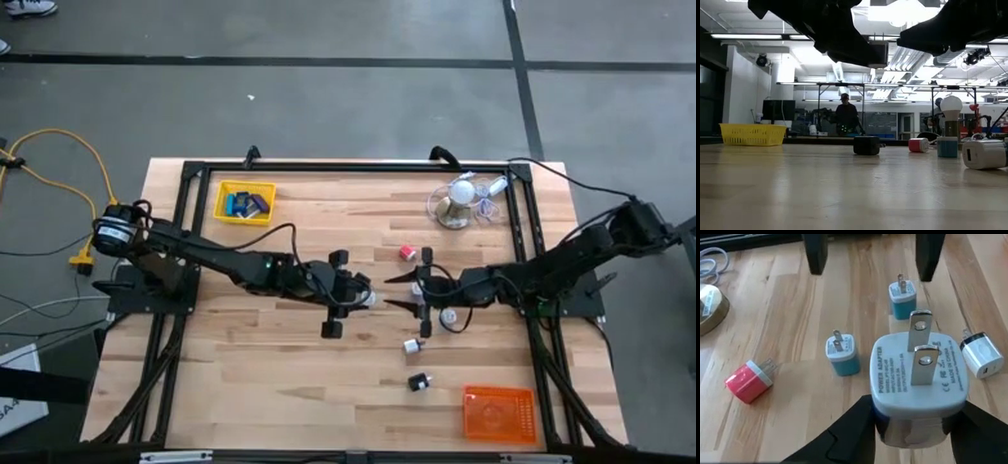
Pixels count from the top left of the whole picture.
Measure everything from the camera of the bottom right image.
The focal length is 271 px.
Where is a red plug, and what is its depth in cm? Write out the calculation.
Position in the image: (749, 378)
Edges: (734, 395), (772, 362)
Span in the image = √((772 - 734)² + (395 - 362)²) = 50 px
Physical span ≈ 5.3 cm
Depth = focal length × physical span / span in the image = 271 × 5.3 / 50 = 28.7 cm
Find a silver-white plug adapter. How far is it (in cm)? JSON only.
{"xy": [917, 377], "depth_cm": 7.5}
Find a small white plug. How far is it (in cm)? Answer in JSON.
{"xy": [982, 353], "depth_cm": 25.3}
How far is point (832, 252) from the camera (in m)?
0.44
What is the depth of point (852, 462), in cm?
6.1
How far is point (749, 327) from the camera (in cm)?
35.9
